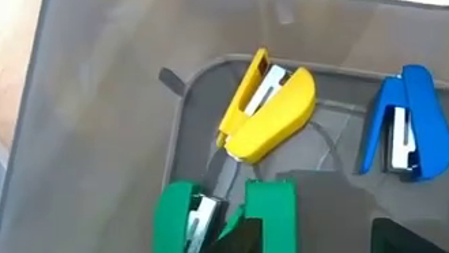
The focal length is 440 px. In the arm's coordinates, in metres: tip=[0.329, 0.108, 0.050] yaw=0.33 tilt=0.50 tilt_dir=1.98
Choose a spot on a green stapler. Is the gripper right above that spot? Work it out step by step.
Green stapler: at (176, 231)
Going straight down, the gripper lands at: (308, 235)
Offset right in the picture ≈ -0.046 m
Offset up in the picture ≈ 0.001 m
Picture right, in the arm's axes = (cos(yaw), sin(yaw)) = (cos(0.33), sin(0.33)) = (0.946, 0.324)
Picture up, in the arm's axes = (-sin(yaw), cos(yaw)) = (-0.324, 0.946)
Move = offset right · picture right + offset up · picture up = -0.046 · (0.946, 0.324) + 0.001 · (-0.324, 0.946) = (-0.044, -0.014) m
New position = tip + move = (0.329, 0.108) + (-0.044, -0.014) = (0.285, 0.094) m
Length of the move = √((-0.044)² + (-0.014)²) = 0.046 m
Lined up (within 0.02 m)? 0.046 ≥ 0.02, so no
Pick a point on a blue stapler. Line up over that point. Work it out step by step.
Blue stapler: at (410, 123)
Going straight down, the gripper lands at: (308, 235)
Offset right in the picture ≈ 0.035 m
Offset up in the picture ≈ 0.038 m
Picture right, in the arm's axes = (cos(yaw), sin(yaw)) = (cos(0.33), sin(0.33)) = (0.946, 0.324)
Picture up, in the arm's axes = (-sin(yaw), cos(yaw)) = (-0.324, 0.946)
Move = offset right · picture right + offset up · picture up = 0.035 · (0.946, 0.324) + 0.038 · (-0.324, 0.946) = (0.021, 0.047) m
New position = tip + move = (0.329, 0.108) + (0.021, 0.047) = (0.350, 0.155) m
Length of the move = √(0.021² + 0.047²) = 0.051 m
Already lined up (within 0.02 m)? 0.051 ≥ 0.02, so no
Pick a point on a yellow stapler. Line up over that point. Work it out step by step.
Yellow stapler: at (270, 105)
Going straight down, the gripper lands at: (308, 235)
Offset right in the picture ≈ -0.013 m
Offset up in the picture ≈ 0.045 m
Picture right, in the arm's axes = (cos(yaw), sin(yaw)) = (cos(0.33), sin(0.33)) = (0.946, 0.324)
Picture up, in the arm's axes = (-sin(yaw), cos(yaw)) = (-0.324, 0.946)
Move = offset right · picture right + offset up · picture up = -0.013 · (0.946, 0.324) + 0.045 · (-0.324, 0.946) = (-0.027, 0.038) m
New position = tip + move = (0.329, 0.108) + (-0.027, 0.038) = (0.302, 0.146) m
Length of the move = √((-0.027)² + 0.038²) = 0.047 m
Already lined up (within 0.02 m)? 0.047 ≥ 0.02, so no
